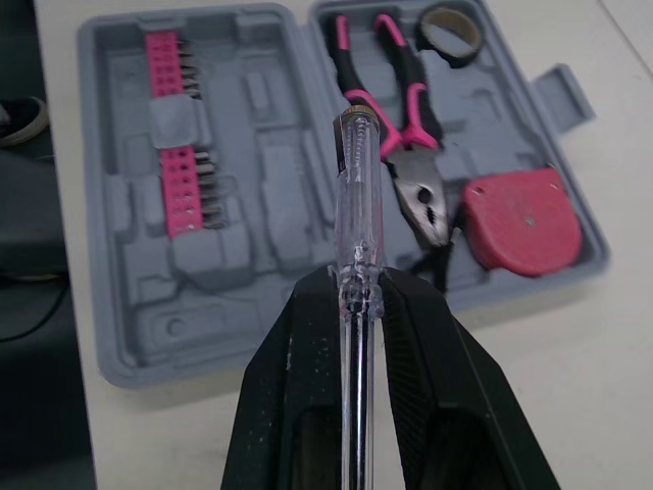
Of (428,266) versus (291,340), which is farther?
(428,266)

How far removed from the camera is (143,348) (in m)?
0.17

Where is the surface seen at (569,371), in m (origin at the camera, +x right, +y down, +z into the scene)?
(0.122, 0.062, 0.201)

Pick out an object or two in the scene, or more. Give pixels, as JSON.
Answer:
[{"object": "clear-handled screwdriver", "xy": [357, 195]}]

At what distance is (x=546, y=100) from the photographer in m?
0.23

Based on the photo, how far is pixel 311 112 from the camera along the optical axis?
0.699 ft

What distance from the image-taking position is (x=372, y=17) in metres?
0.25

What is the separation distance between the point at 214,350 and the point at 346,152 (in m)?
0.11

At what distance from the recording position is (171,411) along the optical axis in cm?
17.3

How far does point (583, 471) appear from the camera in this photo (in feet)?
0.60

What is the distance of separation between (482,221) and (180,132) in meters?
0.16

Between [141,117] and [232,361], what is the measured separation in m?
0.14

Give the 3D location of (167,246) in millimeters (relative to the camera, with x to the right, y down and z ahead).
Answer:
(-76, -1, 188)

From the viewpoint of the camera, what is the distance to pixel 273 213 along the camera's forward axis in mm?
194

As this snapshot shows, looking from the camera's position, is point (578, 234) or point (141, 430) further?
point (578, 234)

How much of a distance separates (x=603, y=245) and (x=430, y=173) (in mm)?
99

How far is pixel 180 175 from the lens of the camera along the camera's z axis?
195mm

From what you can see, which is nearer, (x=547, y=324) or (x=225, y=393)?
(x=225, y=393)
